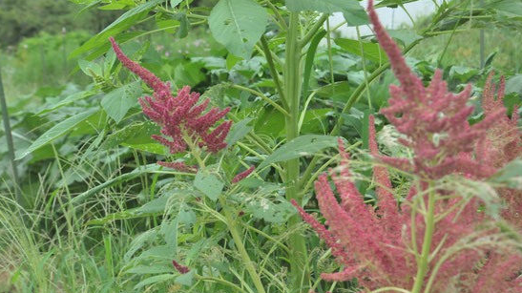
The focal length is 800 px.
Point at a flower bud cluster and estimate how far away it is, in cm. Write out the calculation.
Pixel: (179, 113)
Edge pixels: (110, 39), (221, 149)
Size in pixels = sqrt((221 - 110)^2 + (149 - 39)^2) = 156 px
Real size ≈ 29.7 cm
Distance from the camera = focal length * real size / size in pixels = 800 * 29.7 / 156 = 152.3 cm
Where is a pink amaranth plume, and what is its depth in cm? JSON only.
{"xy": [430, 119], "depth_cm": 112.5}
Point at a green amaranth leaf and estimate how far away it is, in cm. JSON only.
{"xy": [327, 5], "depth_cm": 153.7}
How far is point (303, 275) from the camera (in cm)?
183.8
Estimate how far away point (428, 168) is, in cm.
116.3
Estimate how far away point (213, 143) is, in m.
1.567
